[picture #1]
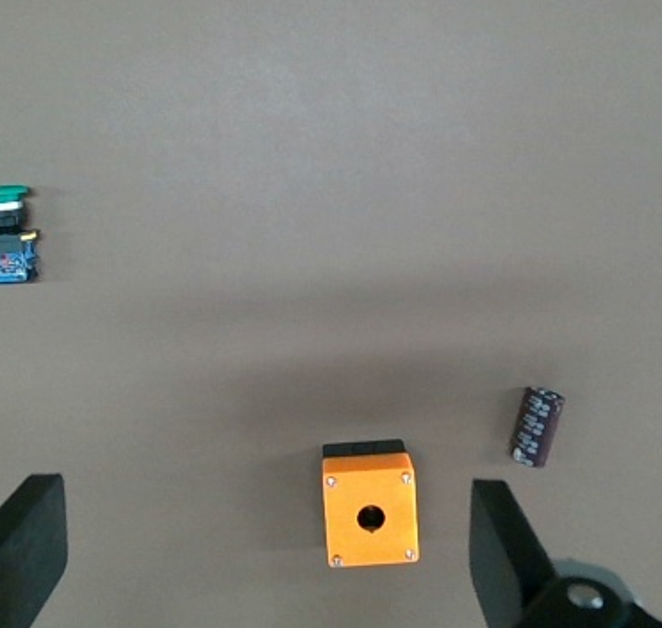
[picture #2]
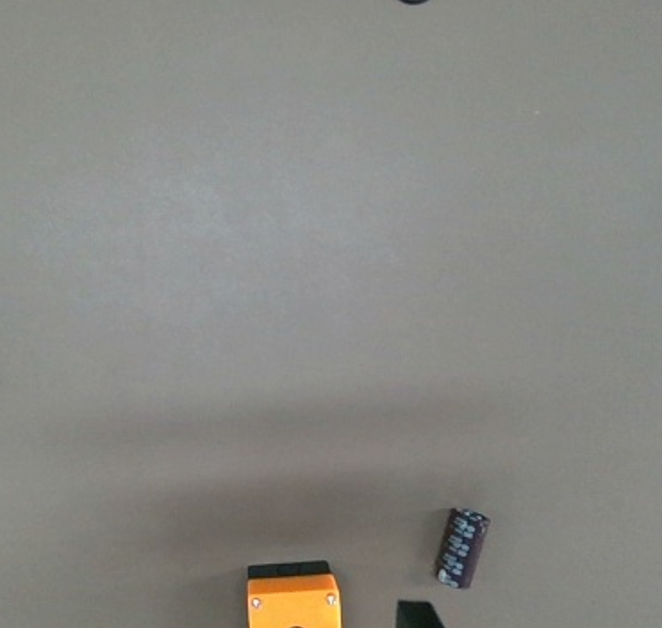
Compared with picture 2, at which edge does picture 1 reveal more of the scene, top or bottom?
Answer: bottom
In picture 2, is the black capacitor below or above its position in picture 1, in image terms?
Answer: below
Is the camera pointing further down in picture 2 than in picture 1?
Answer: no
